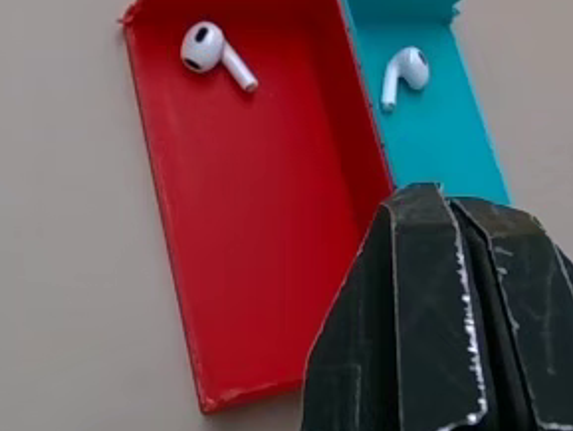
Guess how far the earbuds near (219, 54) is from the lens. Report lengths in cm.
29.0 centimeters
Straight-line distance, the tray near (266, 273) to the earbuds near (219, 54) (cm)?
8.2 centimeters
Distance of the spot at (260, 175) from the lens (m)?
0.288 meters
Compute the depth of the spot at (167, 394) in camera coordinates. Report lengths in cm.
25.2 centimeters
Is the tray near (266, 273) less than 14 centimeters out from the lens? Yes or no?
No
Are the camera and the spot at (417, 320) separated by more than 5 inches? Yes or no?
No
